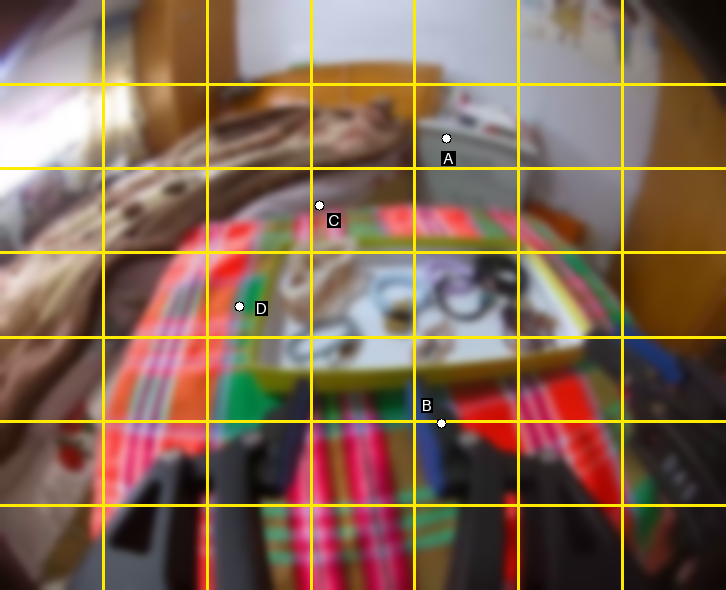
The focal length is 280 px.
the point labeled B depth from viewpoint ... 0.084 meters
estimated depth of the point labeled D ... 0.247 meters
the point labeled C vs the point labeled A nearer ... the point labeled C
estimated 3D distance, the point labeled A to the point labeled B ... 0.912 meters
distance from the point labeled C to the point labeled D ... 0.401 meters
